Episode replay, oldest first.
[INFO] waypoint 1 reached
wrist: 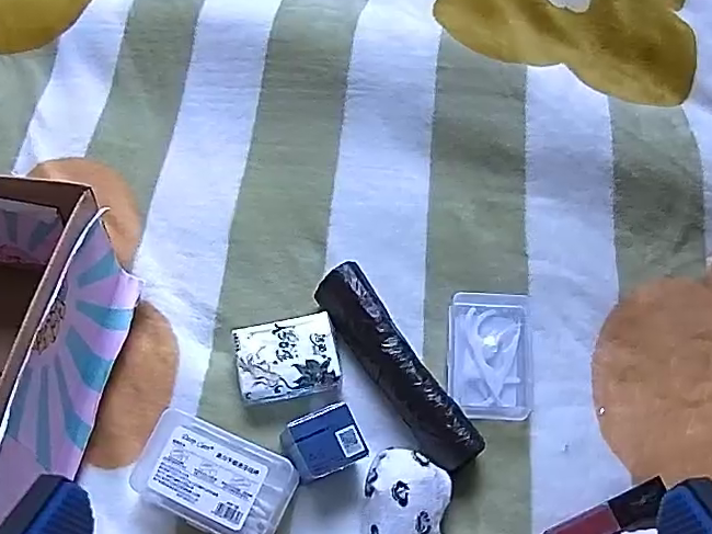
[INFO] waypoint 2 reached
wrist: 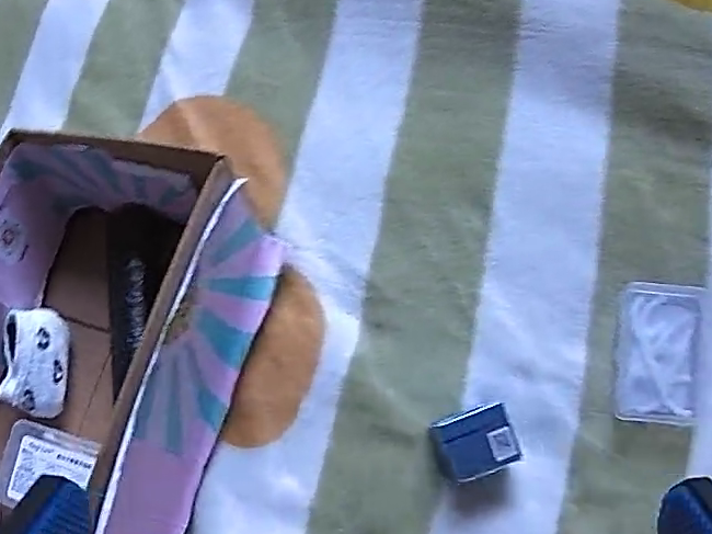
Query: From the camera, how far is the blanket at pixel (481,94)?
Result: 43.4 cm
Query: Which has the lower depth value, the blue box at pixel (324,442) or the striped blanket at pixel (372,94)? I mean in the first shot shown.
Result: The blue box
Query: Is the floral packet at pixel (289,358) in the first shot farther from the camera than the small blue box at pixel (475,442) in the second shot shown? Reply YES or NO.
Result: YES
